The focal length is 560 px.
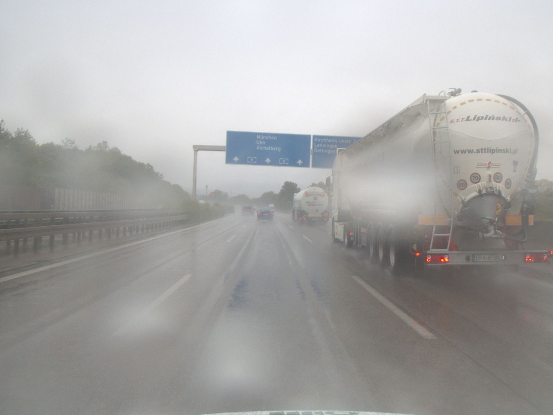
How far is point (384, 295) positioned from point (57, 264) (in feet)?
29.2

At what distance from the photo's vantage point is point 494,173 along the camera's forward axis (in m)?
9.51

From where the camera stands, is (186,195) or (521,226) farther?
(186,195)

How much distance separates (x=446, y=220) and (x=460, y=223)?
257 millimetres

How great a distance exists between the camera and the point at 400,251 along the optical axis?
10021mm

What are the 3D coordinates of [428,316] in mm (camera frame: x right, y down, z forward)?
(2668, 1825, 9743)

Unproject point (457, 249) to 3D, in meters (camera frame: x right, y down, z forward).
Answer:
(3.15, 0.69, 9.65)

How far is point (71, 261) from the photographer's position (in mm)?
15219

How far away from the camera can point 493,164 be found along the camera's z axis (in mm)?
9566

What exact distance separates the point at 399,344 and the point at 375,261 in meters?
1.42

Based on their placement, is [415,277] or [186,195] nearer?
[415,277]

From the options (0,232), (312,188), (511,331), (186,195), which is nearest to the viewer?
(511,331)

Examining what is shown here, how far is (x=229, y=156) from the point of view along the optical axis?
6561 centimetres

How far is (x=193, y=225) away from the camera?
214ft

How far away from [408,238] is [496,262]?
154 centimetres

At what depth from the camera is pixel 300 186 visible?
159ft

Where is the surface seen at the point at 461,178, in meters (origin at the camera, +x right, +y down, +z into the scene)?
(3.24, -0.49, 9.74)

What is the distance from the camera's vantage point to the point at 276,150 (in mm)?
65831

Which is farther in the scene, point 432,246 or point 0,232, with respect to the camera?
point 0,232

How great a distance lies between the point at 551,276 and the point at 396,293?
2683 mm

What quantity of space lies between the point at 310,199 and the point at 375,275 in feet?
126

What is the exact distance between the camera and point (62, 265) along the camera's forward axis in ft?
47.1

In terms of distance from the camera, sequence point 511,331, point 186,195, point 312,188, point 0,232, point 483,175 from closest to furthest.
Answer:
point 511,331 < point 483,175 < point 0,232 < point 312,188 < point 186,195
